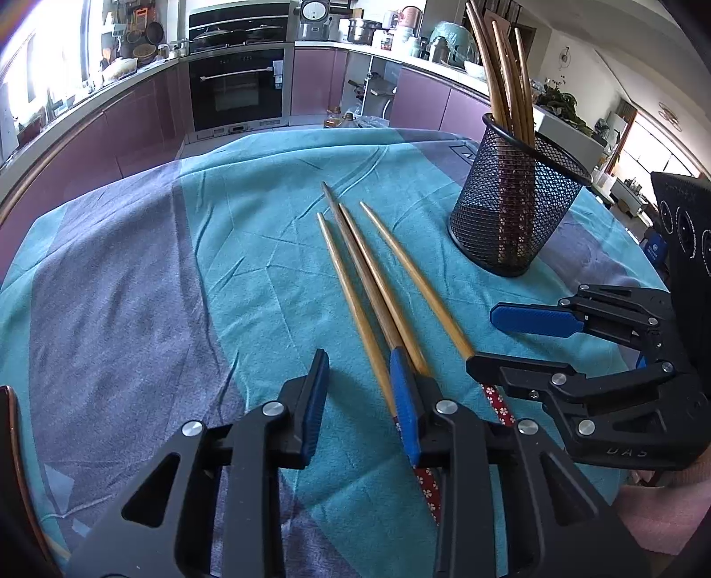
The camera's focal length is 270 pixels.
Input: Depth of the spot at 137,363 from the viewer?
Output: 10.5 cm.
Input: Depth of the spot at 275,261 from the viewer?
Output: 16.2 cm.
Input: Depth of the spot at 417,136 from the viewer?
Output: 31.3 cm.
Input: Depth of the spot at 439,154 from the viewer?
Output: 29.8 cm.
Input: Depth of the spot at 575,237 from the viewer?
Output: 25.2 cm.
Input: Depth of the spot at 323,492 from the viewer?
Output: 9.0 cm.
